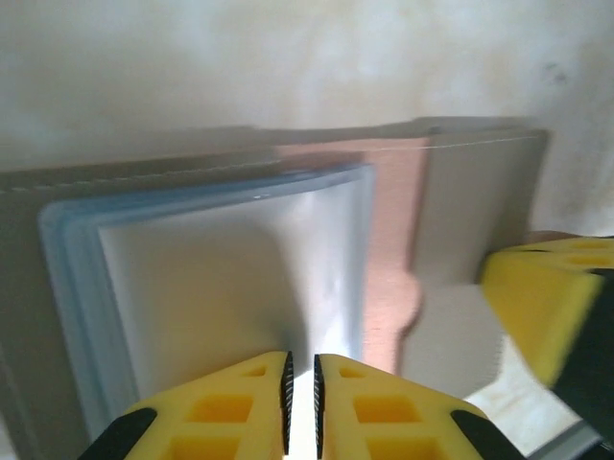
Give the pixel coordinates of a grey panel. 469,211
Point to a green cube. Not visible
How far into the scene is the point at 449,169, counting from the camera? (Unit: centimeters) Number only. 11.5
